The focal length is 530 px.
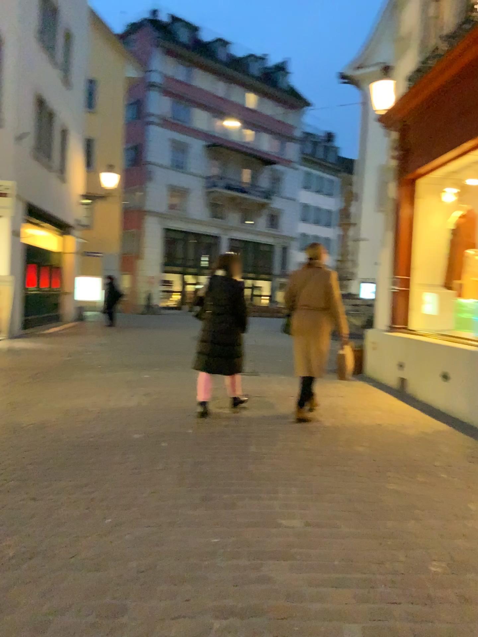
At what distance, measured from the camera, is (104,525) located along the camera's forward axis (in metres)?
2.71

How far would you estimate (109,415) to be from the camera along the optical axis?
4957 millimetres

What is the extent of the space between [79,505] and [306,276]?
2.89 m

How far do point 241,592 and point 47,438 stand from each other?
2608 millimetres

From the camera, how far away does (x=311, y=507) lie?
2934 mm

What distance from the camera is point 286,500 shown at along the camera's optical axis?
9.97 ft

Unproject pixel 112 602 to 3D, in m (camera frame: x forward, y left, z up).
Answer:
(2.06, 0.49, -1.13)

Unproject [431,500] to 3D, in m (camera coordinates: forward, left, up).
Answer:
(3.02, -1.10, -1.08)

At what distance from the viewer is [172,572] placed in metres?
2.27

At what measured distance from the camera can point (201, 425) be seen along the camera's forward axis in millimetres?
4723

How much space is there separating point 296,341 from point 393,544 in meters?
2.59

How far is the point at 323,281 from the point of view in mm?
4926

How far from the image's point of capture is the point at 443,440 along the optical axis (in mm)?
4234

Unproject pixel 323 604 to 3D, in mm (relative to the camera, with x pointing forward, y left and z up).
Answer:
(2041, -330, -1132)

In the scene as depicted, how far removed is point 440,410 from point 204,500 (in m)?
2.82

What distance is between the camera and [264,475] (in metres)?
3.45

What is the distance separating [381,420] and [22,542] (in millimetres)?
3338
